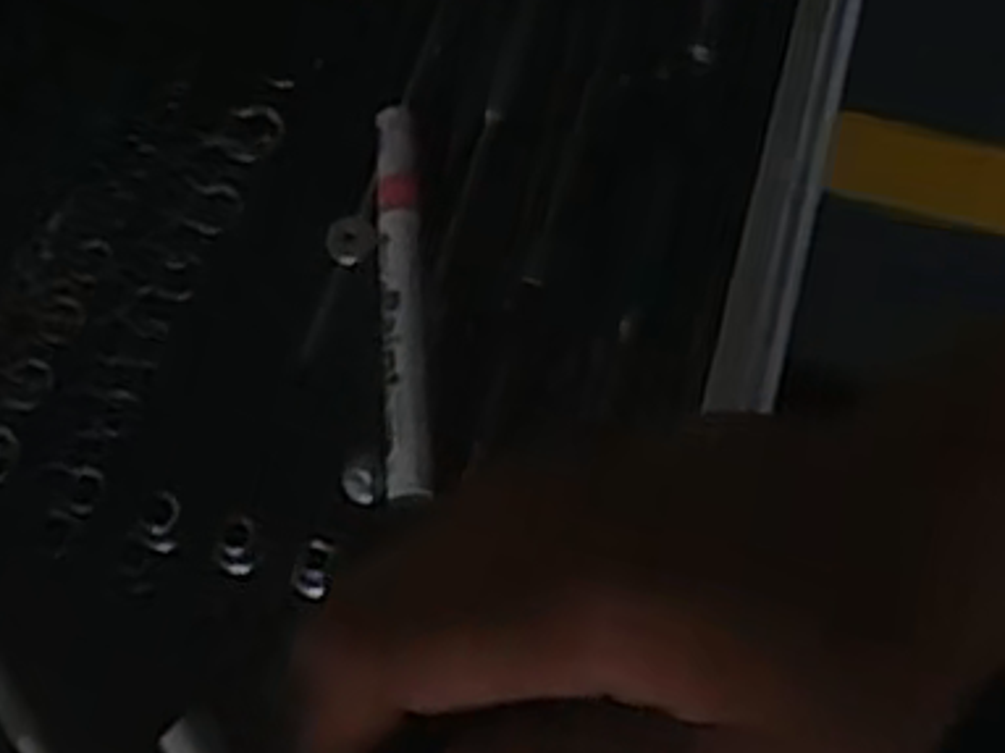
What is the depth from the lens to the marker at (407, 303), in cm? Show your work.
Edge pixels: (394, 105), (409, 501)
Actual span across the view ~ 13.1 cm
Span in the image = sqrt((409 - 394)**2 + (501 - 105)**2) = 396 px
Focal length ~ 1560 px
Depth = focal length * actual span / span in the image = 1560 * 13.1 / 396 = 51.6 cm
